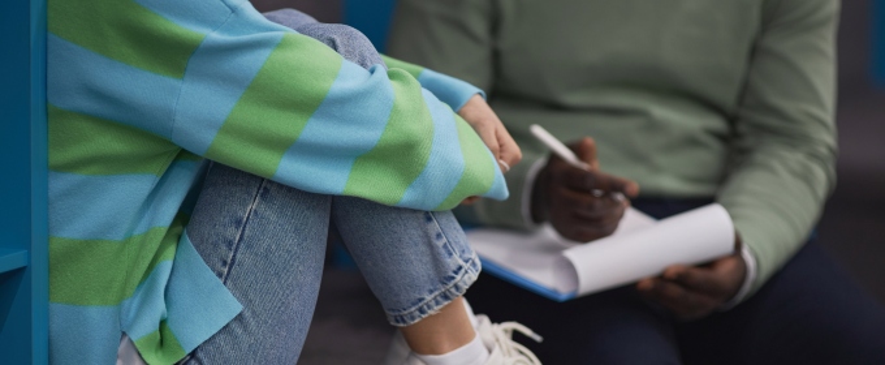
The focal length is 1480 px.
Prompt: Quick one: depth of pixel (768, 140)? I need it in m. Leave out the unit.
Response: 1.94

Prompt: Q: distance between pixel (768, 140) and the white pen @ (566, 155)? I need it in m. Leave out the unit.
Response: 0.38

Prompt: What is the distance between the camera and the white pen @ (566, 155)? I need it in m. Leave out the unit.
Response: 1.69

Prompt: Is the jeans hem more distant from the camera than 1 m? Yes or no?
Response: yes

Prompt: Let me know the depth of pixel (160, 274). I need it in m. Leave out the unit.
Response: 1.30

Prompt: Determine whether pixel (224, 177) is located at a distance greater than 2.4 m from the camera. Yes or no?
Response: no

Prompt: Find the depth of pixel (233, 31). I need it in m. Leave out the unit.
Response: 1.24

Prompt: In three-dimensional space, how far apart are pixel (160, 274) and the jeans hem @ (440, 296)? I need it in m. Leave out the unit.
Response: 0.25

